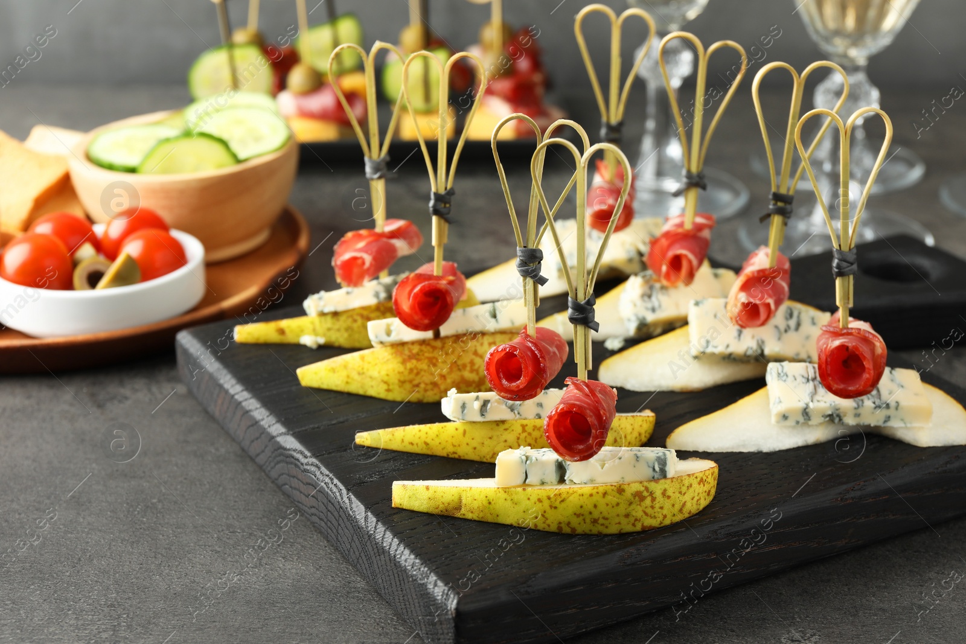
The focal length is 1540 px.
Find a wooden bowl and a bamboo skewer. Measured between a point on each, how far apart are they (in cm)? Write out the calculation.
Wooden bowl: pixel (193, 194), depth ≈ 59.6 cm
Bamboo skewer: pixel (581, 273), depth ≈ 41.6 cm
Gap in the image plane ≈ 14.3 cm
Depth gap = 59.6 − 41.6 = 18.0 cm
Straight-line distance = √(gap in the image plane² + depth gap²) = √(14.3² + 18.0²) = 23.0 cm
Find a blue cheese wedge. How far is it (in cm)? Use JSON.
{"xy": [585, 470], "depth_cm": 42.6}
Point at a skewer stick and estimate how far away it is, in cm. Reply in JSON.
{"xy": [441, 165], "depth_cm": 47.7}
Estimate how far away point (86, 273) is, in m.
0.560
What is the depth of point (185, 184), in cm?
59.3
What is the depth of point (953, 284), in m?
0.576
